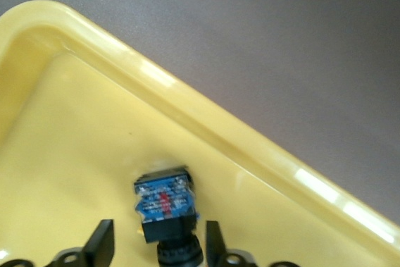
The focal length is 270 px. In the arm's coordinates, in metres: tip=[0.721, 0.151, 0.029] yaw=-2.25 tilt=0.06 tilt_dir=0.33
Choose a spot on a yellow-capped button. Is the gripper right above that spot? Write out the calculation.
Yellow-capped button: pixel (167, 213)
Where the gripper would land: (161, 234)
Error right in the image ~ 0.003 m
Error up in the image ~ 0.014 m
Image right, in the arm's axes = (cos(yaw), sin(yaw)) = (cos(-2.25), sin(-2.25)) = (-0.628, -0.778)
Image up, in the arm's axes = (-sin(yaw), cos(yaw)) = (0.778, -0.628)
Move = error right * image right + error up * image up = 0.003 * (-0.628, -0.778) + 0.014 * (0.778, -0.628) = (0.009, -0.011) m
Target = tip + move = (0.721, 0.151) + (0.009, -0.011) = (0.730, 0.140) m
Distance to move = sqrt(0.009**2 + (-0.011)**2) = 0.014 m
Lined up (within 0.02 m)? 0.014 < 0.02, so yes
